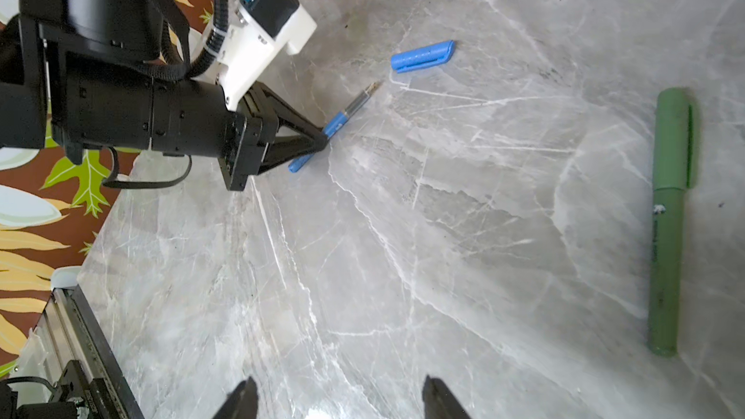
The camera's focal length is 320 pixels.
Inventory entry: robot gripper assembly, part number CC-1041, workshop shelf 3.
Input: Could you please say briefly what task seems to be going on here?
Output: A robot arm handling pens
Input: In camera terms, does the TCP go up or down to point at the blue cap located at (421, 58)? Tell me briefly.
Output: Up from the camera's view.
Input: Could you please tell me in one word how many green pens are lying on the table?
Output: One
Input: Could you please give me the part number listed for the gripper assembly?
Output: CC-1041
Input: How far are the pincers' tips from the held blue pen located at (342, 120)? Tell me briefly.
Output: The fingertips are 10.7 inches from the held blue pen located at (342, 120).
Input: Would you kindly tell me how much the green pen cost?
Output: The photo can't tell me that.
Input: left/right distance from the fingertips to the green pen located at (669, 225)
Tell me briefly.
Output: Approximately 6.8 inches right.
